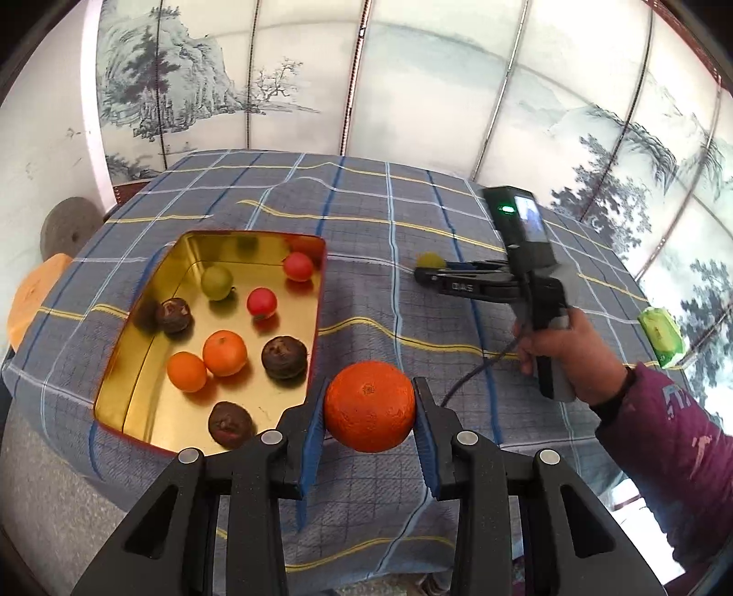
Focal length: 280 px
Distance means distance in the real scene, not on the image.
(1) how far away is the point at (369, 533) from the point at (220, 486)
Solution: Roughly 0.137 meters.
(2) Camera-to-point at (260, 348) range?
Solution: It's roughly 0.252 meters from the lens.
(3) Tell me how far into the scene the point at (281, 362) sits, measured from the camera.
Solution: About 0.219 meters.
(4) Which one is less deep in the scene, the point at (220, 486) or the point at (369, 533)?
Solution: The point at (220, 486) is closest.
